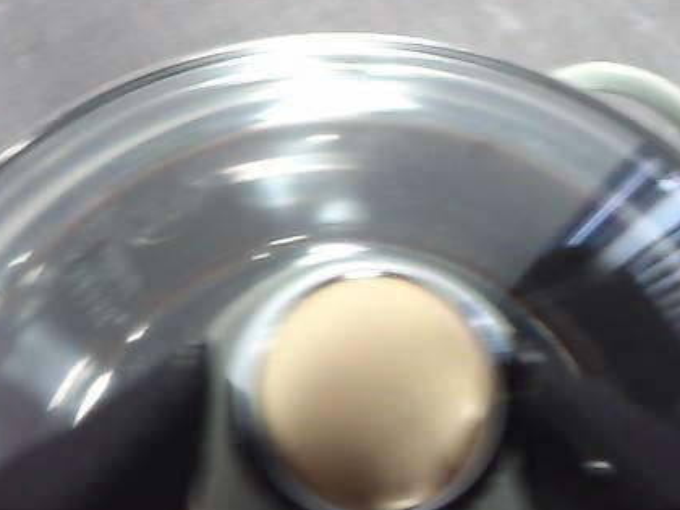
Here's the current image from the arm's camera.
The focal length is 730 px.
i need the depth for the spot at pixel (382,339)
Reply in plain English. I'd say 125 mm.
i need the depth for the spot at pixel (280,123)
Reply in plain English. I'd say 217 mm.
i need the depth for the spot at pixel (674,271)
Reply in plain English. I'd say 213 mm.
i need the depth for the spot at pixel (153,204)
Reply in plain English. I'd say 209 mm.
